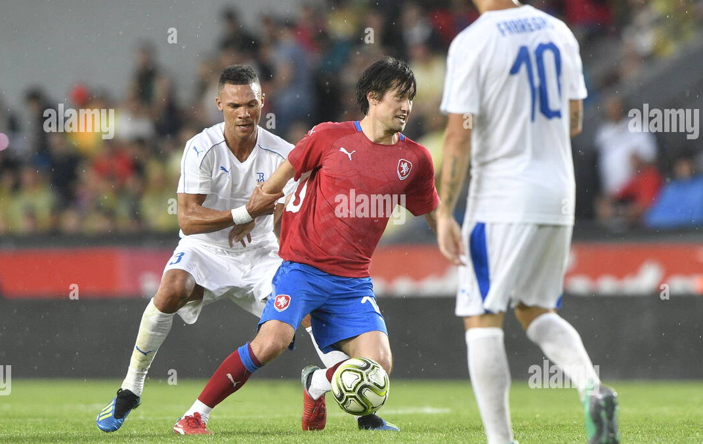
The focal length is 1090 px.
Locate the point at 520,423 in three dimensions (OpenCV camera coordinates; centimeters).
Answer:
(100, 119, 638)

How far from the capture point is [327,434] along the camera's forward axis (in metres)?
5.80

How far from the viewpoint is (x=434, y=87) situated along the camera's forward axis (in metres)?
13.0

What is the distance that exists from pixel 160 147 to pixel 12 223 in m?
2.03

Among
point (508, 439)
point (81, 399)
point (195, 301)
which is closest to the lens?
point (508, 439)

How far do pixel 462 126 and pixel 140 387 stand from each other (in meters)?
2.98

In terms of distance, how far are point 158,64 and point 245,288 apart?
9.63 m

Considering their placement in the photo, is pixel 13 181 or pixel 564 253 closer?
pixel 564 253

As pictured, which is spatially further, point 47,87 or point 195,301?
point 47,87

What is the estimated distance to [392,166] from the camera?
585 centimetres

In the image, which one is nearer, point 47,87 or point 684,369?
point 684,369

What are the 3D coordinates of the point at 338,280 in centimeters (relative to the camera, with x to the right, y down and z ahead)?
(-7, 32, 597)

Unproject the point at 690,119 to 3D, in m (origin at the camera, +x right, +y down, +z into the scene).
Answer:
(4.12, -1.25, 13.15)

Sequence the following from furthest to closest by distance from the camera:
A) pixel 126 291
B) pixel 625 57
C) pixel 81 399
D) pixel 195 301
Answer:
1. pixel 625 57
2. pixel 126 291
3. pixel 81 399
4. pixel 195 301

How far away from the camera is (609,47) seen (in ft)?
45.9

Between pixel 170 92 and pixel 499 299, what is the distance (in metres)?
10.5

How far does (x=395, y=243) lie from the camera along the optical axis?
11.4 metres

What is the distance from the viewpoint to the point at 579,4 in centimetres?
1393

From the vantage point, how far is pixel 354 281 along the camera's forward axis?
6055 millimetres

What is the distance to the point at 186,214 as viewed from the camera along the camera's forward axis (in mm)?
6327

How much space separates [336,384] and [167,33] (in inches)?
436

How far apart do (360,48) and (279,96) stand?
1.33 m

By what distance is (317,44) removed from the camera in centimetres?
1433
